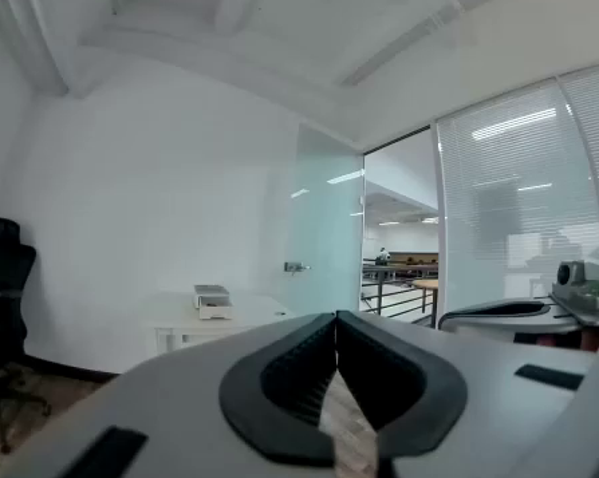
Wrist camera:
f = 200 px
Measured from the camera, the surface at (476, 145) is 1062 mm away.
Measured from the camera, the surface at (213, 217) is 1495 mm away.
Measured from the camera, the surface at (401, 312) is 2996 mm away.
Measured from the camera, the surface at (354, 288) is 2036 mm away.
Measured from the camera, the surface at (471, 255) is 1132 mm away.
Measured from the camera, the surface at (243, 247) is 1600 mm away.
